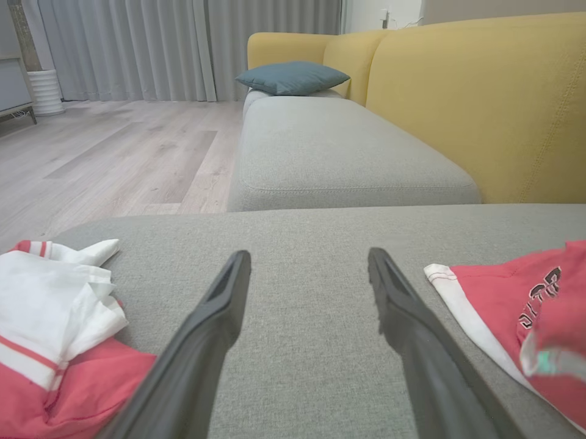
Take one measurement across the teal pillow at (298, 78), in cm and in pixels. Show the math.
Physical size ≈ 65.8 cm
Endpoints: (236, 78), (349, 78)
Size in pixels = 349 − 236 = 113 px
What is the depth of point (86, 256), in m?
0.292
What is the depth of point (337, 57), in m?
2.065
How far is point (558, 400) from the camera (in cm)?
18.5
